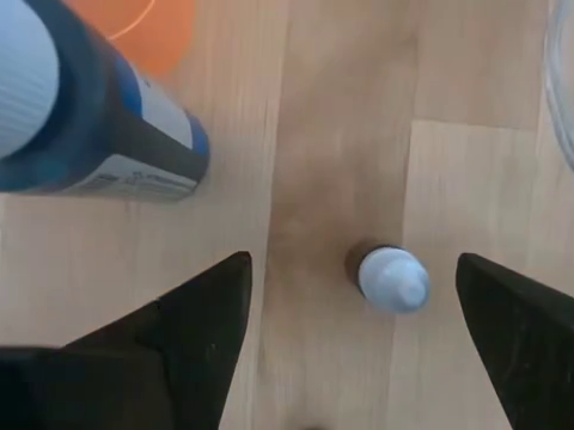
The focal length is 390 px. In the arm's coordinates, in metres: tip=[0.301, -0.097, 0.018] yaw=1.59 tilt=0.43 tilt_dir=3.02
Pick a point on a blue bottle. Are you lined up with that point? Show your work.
Blue bottle: at (46, 114)
Where the gripper would land: (338, 273)
Error right in the picture ≈ -0.052 m
Error up in the picture ≈ 0.029 m
Picture right, in the arm's axes = (cos(yaw), sin(yaw)) = (cos(1.59), sin(1.59)) = (-0.019, 1.000)
Picture up, in the arm's axes = (-sin(yaw), cos(yaw)) = (-1.000, -0.019)
Move = error right × picture right + error up × picture up = -0.052 × (-0.019, 1.000) + 0.029 × (-1.000, -0.019) = (-0.028, -0.053) m
Target = tip + move = (0.301, -0.097) + (-0.028, -0.053) = (0.273, -0.150) m
Distance to move = √((-0.028)² + (-0.053)²) = 0.060 m
Lined up (within 0.02 m)? 0.060 ≥ 0.02, so no
